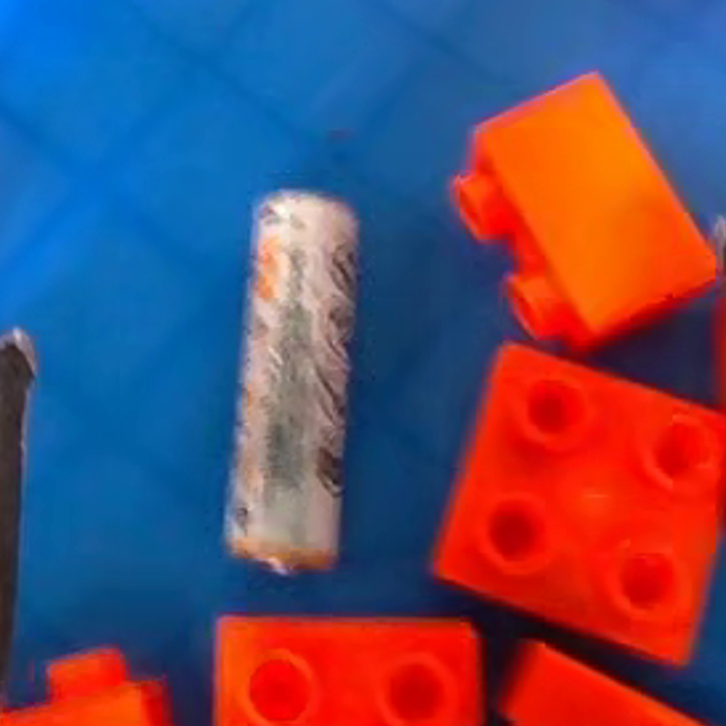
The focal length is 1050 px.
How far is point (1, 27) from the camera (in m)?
0.163
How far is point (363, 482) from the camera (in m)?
0.137
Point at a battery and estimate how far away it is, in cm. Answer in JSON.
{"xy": [299, 323], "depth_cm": 13.4}
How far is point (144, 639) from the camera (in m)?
0.131
